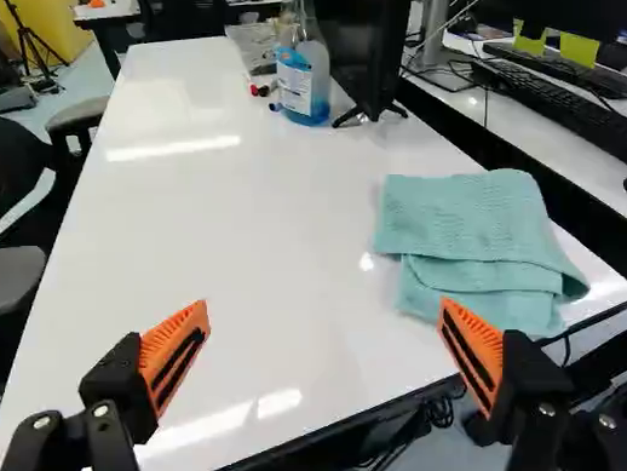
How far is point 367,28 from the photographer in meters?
0.430

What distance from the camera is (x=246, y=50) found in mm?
832

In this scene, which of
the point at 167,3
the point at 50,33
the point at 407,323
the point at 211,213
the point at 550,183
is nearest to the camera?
the point at 407,323

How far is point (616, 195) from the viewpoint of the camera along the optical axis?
38.5 centimetres

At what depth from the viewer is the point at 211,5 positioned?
1.336m

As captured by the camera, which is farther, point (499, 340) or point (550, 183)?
point (550, 183)

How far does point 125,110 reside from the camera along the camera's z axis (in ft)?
1.943

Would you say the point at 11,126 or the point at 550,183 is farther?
the point at 11,126

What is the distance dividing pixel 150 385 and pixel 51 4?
501.2 centimetres

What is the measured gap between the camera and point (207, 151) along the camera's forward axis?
1.557 ft

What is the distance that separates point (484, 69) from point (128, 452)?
33.56 inches

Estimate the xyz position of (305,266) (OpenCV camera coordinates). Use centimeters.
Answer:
(-0.8, 3.4, 30.5)

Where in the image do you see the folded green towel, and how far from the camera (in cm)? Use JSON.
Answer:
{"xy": [477, 234], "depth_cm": 29.4}

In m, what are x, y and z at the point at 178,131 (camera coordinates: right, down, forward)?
(-0.240, -0.185, 0.526)

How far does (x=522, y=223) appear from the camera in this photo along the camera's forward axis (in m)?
0.291

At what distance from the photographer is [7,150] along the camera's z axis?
617 mm

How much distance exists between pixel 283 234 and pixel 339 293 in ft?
0.337

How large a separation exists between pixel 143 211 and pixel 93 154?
19.8 cm
